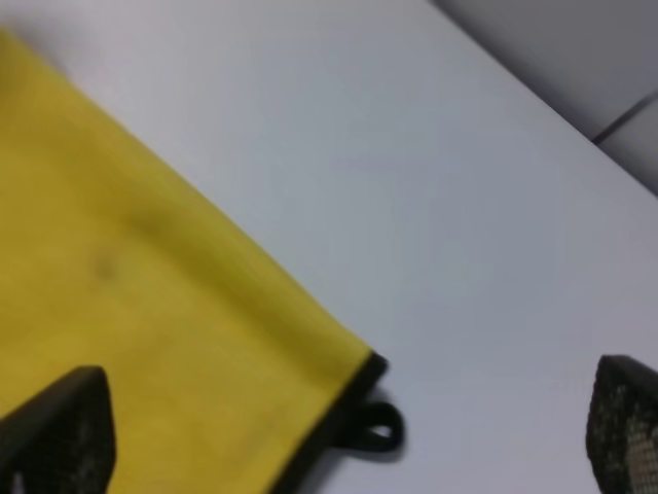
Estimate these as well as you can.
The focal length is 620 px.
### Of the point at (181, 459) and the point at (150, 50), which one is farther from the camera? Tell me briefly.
The point at (150, 50), by depth.

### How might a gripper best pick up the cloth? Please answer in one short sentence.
Pinch it gently by the black loop at its corner and lift slowly.

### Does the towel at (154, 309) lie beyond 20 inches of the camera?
no

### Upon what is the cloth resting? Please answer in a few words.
On a pale, flat surface

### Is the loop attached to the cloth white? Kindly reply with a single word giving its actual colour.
Black

